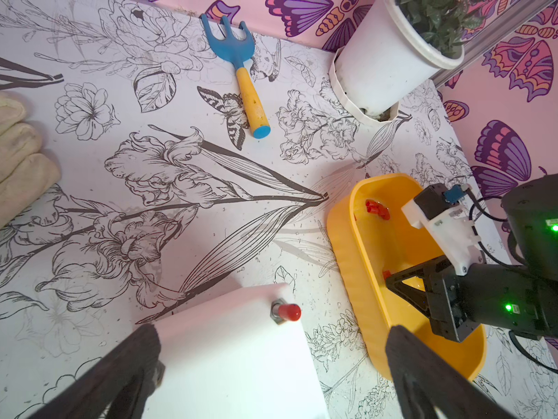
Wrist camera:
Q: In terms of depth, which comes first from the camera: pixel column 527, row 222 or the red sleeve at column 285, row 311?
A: Should be the red sleeve at column 285, row 311.
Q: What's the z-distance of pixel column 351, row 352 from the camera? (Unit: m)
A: Approximately 0.296 m.
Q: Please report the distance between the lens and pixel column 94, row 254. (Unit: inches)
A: The depth is 8.3 in.
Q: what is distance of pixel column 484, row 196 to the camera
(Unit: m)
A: About 0.614 m.
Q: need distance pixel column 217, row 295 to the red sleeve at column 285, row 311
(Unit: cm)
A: About 12.6 cm apart.
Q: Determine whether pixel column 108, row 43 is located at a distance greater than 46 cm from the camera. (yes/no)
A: No.
